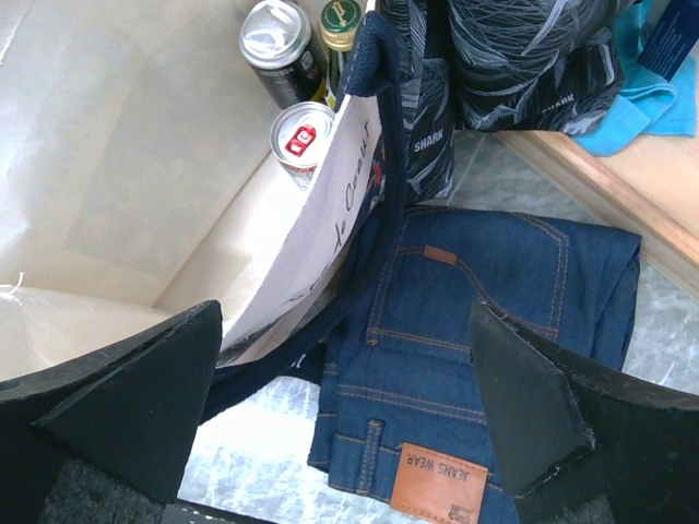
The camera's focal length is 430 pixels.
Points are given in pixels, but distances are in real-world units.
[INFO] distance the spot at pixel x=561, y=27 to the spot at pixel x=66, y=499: 273 millimeters
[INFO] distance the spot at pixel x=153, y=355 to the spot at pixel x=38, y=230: 238 millimeters
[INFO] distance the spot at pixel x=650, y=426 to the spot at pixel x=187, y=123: 386 millimeters
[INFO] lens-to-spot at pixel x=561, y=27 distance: 224 millimeters
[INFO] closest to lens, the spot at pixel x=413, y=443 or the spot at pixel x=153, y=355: the spot at pixel x=153, y=355
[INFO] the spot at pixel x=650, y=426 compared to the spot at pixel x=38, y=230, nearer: the spot at pixel x=650, y=426
